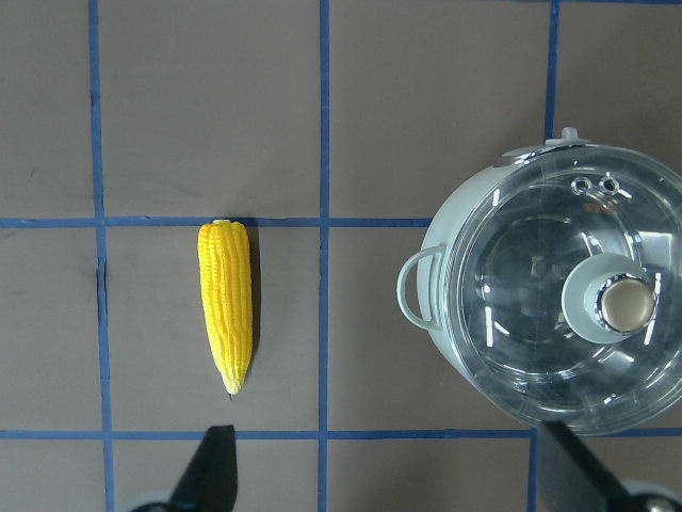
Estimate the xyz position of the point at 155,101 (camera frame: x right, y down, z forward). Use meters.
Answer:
(-0.201, -0.161, 0.519)

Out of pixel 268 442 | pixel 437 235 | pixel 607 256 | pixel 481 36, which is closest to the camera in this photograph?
pixel 607 256

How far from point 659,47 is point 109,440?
73.7cm

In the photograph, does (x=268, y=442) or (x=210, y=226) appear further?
(x=268, y=442)

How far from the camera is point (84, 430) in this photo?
55.0cm

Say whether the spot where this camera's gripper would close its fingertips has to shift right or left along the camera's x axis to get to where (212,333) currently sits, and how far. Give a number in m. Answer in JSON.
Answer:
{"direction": "left", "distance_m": 0.148}

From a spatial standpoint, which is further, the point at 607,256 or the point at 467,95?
the point at 467,95

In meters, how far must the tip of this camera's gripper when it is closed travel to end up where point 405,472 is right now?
0.445

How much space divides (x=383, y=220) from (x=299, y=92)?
0.161m

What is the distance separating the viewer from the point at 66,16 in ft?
1.673

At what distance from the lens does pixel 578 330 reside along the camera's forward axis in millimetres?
378

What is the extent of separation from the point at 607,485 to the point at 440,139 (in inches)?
17.88

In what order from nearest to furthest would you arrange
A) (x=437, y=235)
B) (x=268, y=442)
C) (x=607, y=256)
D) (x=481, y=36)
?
(x=607, y=256) → (x=437, y=235) → (x=481, y=36) → (x=268, y=442)

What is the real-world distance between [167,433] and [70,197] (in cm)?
27.9

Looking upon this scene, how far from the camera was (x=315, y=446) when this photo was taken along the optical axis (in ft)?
1.824

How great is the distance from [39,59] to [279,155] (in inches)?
10.57

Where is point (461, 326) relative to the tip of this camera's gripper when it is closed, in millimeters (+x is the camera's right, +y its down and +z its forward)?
(85, 2, 251)

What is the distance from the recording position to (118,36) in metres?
0.513

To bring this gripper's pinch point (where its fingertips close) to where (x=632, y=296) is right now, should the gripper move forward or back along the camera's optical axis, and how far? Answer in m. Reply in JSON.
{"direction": "forward", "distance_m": 0.191}

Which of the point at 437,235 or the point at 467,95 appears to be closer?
the point at 437,235

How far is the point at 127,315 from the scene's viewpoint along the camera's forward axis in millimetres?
540

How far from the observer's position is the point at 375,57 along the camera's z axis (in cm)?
51.9

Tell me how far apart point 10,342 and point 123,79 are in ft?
1.024

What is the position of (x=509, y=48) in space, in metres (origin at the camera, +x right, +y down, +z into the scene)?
(0.174, -0.218, 0.520)

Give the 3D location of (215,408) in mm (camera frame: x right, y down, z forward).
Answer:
(-145, 171, 551)

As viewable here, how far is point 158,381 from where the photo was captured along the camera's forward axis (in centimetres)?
54.7

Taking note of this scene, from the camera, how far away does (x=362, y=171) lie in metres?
0.529
